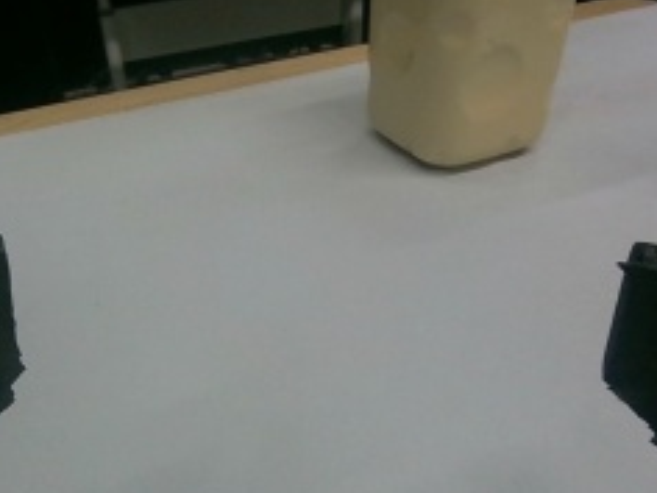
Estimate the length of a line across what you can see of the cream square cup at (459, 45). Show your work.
Physical size: about 9.8 cm
Edge pixels: (368, 41), (560, 51)
Size in the image = sqrt((560 - 368)^2 + (51 - 41)^2) = 192 px
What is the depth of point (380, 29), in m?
0.330
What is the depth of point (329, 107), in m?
0.416
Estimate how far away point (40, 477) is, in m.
0.189
